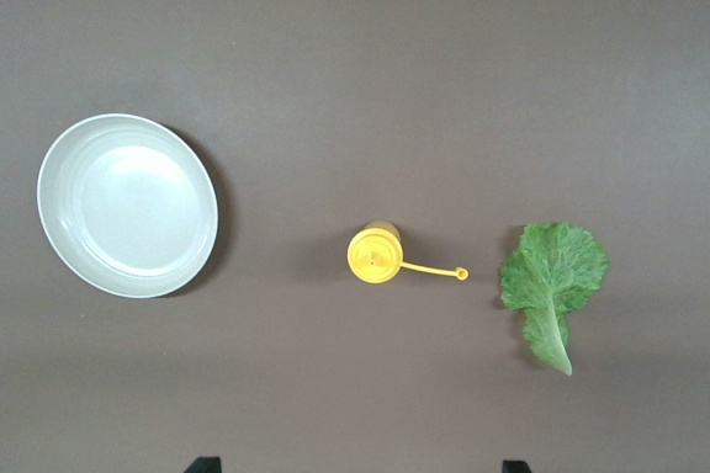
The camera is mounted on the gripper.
[request] For a two-finger grasp, how wide is the plate in mm? A rough figure will do.
[reply] 196
[request] depth from camera for the leaf seen at (557,265)
(in mm) A rough figure will do.
[reply] 531
[request] Measure the straight-line distance from the plate seen at (127,197) to the leaf seen at (557,265). (in mm) A rough figure will do.
[reply] 489
